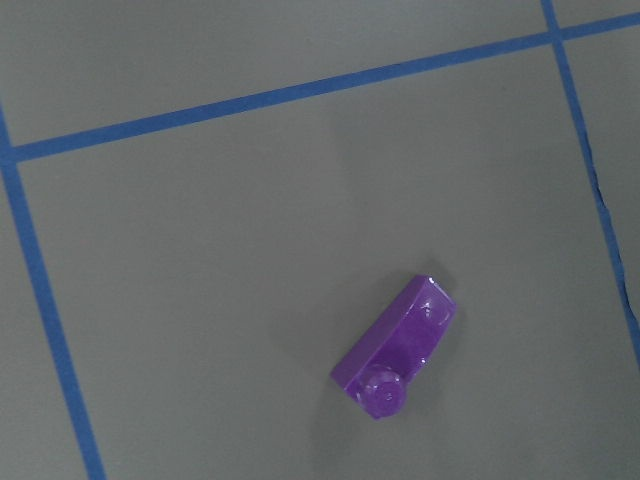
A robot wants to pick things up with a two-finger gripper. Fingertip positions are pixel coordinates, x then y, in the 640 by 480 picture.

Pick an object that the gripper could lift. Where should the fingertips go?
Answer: [[373, 316], [430, 371]]

